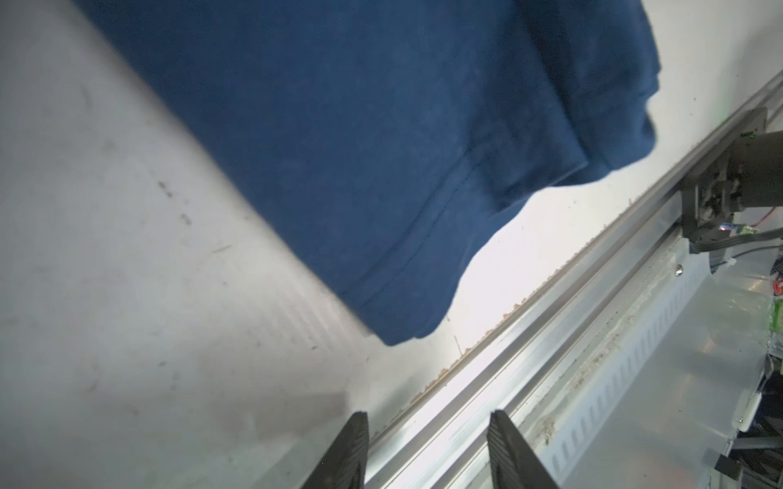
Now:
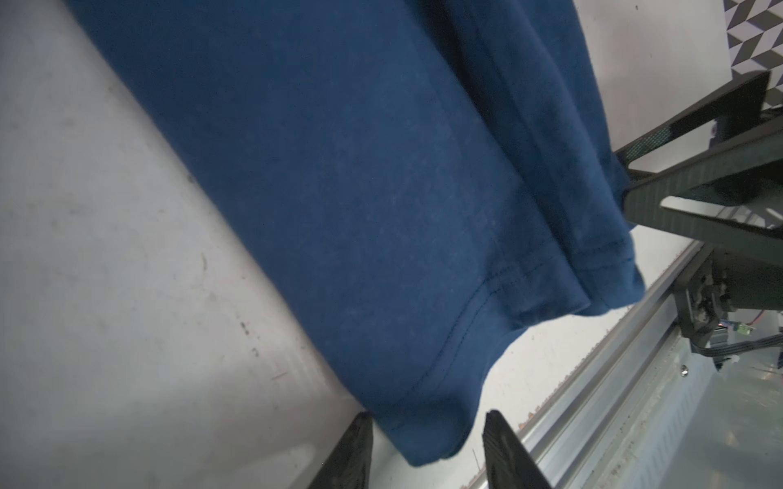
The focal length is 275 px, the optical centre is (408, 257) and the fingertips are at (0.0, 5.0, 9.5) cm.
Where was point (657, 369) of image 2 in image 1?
[652, 268]
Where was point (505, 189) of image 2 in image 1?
[491, 18]
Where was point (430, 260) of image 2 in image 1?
[398, 116]
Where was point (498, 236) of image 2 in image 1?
[482, 89]
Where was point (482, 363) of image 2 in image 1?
[462, 244]
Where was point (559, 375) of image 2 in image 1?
[551, 271]
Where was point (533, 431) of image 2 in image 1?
[518, 322]
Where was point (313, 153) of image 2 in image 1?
out of view
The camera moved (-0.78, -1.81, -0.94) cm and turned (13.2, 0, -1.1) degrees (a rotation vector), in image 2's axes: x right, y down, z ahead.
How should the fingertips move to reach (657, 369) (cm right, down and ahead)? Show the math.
Same point in image 1: (652, 268)
Lens distortion: small, but non-square pixels can throw off triangulation
Depth by eye ≈ 22.7 cm
Right of the camera ≈ 20.6 cm
Down from the camera ≈ 8.7 cm
From the fingertips = (right, down, depth) − fingertips = (20.6, 8.7, 22.7) − (0.0, 5.0, 9.5) = (20.6, 3.7, 13.2) cm
Between the fingers? no
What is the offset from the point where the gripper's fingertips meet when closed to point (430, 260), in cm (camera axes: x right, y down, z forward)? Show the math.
Same point in image 1: (398, 116)
Lens distortion: small, but non-square pixels can throw off triangulation
Depth by eye ≈ 9.5 cm
Right of the camera = (x − centre x) × depth ÷ focal length = (430 − 408) × 9.5 ÷ 275 = 0.8 cm
Down from the camera = (y − centre y) × depth ÷ focal length = (260 − 257) × 9.5 ÷ 275 = 0.1 cm
From the fingertips = (right, down, depth) − fingertips = (0.8, 0.1, 9.5) − (0.0, 5.0, 9.5) = (0.8, -4.9, 0.0) cm
Between the fingers? no
